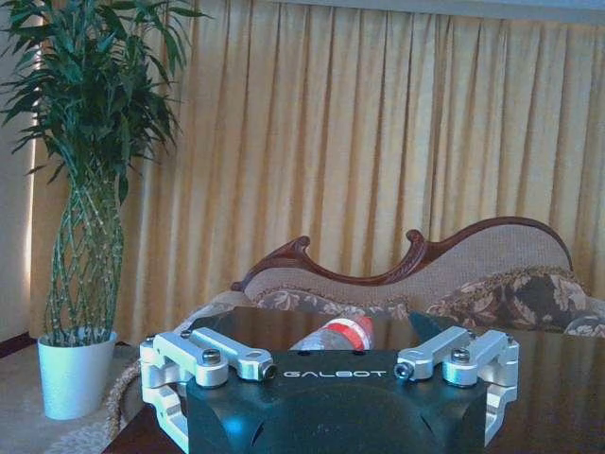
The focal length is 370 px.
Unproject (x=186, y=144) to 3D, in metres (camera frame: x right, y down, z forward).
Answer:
(-0.760, -0.563, 2.389)

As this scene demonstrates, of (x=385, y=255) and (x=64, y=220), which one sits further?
(x=385, y=255)

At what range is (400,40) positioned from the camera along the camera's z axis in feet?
7.701

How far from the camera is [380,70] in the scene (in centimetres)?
236.4

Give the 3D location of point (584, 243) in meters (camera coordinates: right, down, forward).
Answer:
(1.815, 0.077, 2.394)

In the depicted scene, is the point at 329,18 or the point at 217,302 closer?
the point at 217,302

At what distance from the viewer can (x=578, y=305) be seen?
154.5 centimetres

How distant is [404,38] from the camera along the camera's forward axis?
2.344m

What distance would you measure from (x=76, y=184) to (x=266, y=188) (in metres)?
1.074

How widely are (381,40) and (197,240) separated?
5.742ft

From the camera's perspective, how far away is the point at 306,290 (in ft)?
5.496

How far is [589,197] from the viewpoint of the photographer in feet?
7.834

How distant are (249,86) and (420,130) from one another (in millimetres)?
1122

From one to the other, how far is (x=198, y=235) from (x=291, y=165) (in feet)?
2.503

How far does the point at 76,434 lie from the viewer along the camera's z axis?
1.563 metres

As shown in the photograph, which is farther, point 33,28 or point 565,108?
point 565,108

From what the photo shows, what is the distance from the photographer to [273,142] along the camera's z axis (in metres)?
2.385

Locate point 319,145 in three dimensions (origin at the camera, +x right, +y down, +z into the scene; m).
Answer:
(0.091, -0.552, 2.375)

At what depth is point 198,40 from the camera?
236.9 cm

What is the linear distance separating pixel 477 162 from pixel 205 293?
1.972 metres

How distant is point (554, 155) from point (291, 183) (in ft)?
5.568
